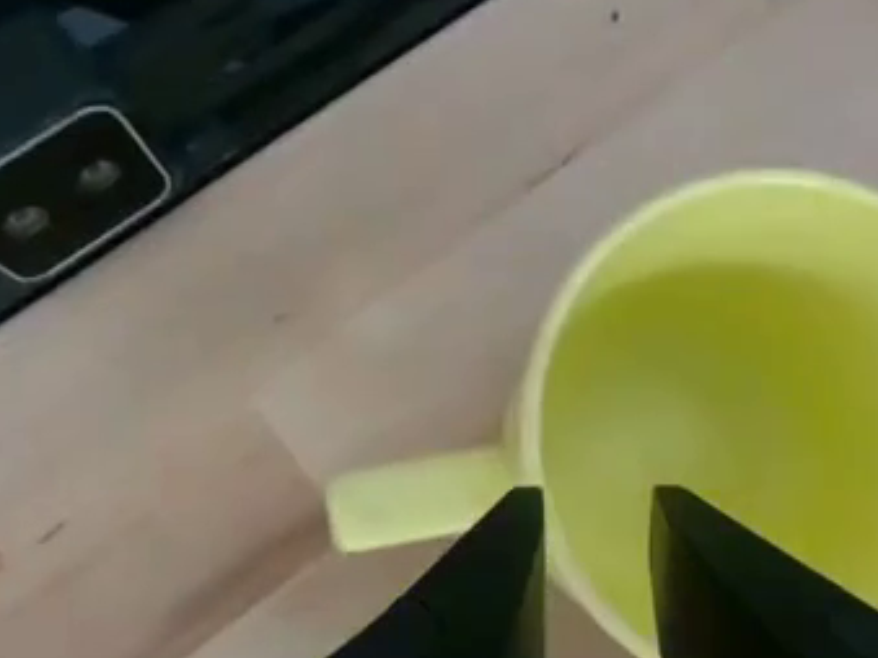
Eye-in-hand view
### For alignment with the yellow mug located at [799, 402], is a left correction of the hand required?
No.

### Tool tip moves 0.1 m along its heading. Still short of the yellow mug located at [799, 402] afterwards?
No.

